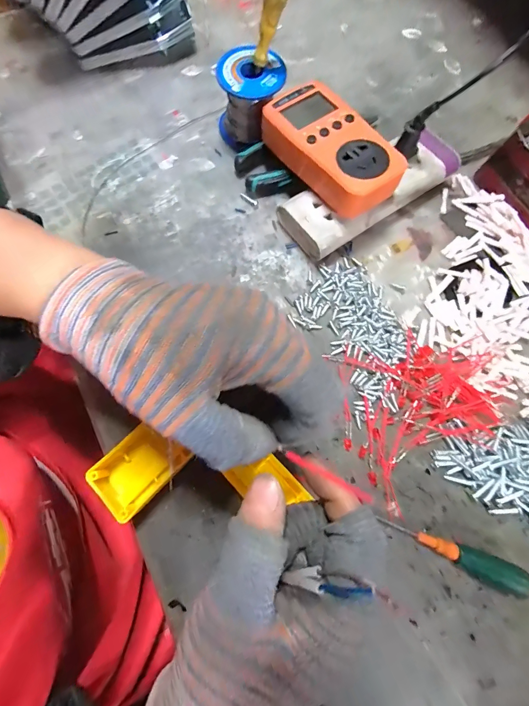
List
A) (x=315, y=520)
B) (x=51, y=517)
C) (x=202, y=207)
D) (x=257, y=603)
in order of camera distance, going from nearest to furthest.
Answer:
(x=257, y=603) < (x=315, y=520) < (x=51, y=517) < (x=202, y=207)

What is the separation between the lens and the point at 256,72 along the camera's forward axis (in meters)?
0.284

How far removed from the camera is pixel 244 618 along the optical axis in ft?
0.476

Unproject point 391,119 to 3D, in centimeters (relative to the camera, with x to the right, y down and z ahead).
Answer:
(13.9, -26.0, 36.1)

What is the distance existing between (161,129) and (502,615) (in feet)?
1.635

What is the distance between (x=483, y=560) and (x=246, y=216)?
0.328 m

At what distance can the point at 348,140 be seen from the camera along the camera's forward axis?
0.271 metres

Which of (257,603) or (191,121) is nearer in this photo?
(257,603)

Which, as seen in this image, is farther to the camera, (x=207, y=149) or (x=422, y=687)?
(x=207, y=149)

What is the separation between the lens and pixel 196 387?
5.36 inches

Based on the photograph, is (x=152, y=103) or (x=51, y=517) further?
(x=152, y=103)

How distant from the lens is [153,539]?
0.245 meters

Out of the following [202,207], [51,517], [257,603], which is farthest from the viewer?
[202,207]

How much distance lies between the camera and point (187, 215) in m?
0.312

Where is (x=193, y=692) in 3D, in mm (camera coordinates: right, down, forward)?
(-29, 131, 142)

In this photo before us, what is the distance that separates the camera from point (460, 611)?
25.7 centimetres

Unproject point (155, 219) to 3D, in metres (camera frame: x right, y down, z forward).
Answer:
(-0.106, -0.130, 0.307)

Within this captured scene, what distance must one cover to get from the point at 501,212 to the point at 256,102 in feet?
0.832

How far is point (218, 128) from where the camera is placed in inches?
13.29

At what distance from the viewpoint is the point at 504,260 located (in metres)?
0.319

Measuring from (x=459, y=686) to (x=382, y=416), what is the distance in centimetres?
16.8

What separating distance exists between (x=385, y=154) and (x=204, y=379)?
0.248 meters

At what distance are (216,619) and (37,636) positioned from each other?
142mm
